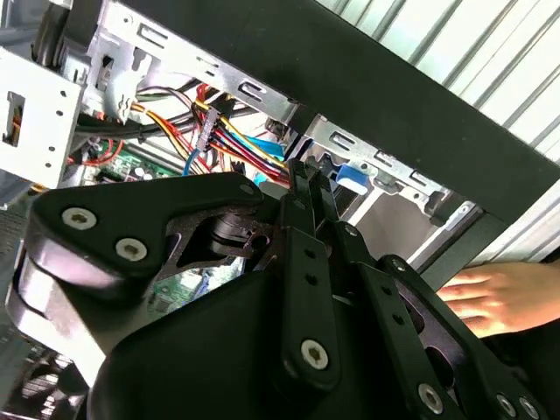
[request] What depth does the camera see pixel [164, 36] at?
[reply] 13.6 centimeters.
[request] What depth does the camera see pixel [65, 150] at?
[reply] 16.9 centimeters.
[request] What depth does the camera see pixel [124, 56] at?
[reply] 24.0 centimeters.
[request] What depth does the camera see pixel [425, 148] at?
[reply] 15.9 centimeters.
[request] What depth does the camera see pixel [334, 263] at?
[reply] 11.4 centimeters.
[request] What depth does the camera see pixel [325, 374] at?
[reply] 6.2 centimeters.
